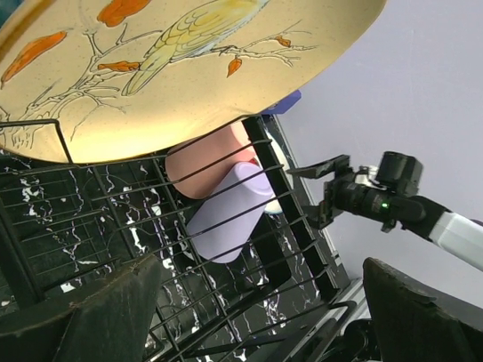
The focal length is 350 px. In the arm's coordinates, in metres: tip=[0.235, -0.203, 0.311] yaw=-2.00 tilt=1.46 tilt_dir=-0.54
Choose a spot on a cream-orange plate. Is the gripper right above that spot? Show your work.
Cream-orange plate: pixel (136, 77)
Going straight down, the gripper lands at: (30, 348)
Offset right in the image ≈ -0.060 m (as if seen from straight overhead; perspective puts the point's pixel right of the landing spot)
Offset up in the image ≈ 0.096 m
Image right, in the arm's axes = (cos(yaw), sin(yaw)) = (cos(-2.00), sin(-2.00)) = (-0.416, -0.909)
Image up, in the arm's axes = (-sin(yaw), cos(yaw)) = (0.909, -0.416)
Move = offset right × image right + offset up × image up = -0.060 × (-0.416, -0.909) + 0.096 × (0.909, -0.416) = (0.112, 0.015) m
New position = tip + move = (0.235, -0.203) + (0.112, 0.015) = (0.347, -0.188) m
Distance to move = √(0.112² + 0.015²) = 0.113 m
Lined up (within 0.02 m)? 0.113 ≥ 0.02, so no
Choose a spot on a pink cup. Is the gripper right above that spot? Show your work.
Pink cup: pixel (186, 159)
Going straight down, the gripper lands at: (30, 348)
Offset right in the image ≈ 0.090 m
Offset up in the image ≈ 0.248 m
Image right, in the arm's axes = (cos(yaw), sin(yaw)) = (cos(-2.00), sin(-2.00)) = (-0.416, -0.909)
Image up, in the arm's axes = (-sin(yaw), cos(yaw)) = (0.909, -0.416)
Move = offset right × image right + offset up × image up = 0.090 × (-0.416, -0.909) + 0.248 × (0.909, -0.416) = (0.188, -0.185) m
New position = tip + move = (0.235, -0.203) + (0.188, -0.185) = (0.423, -0.388) m
Distance to move = √(0.188² + (-0.185)²) = 0.264 m
Lined up (within 0.02 m)? 0.264 ≥ 0.02, so no
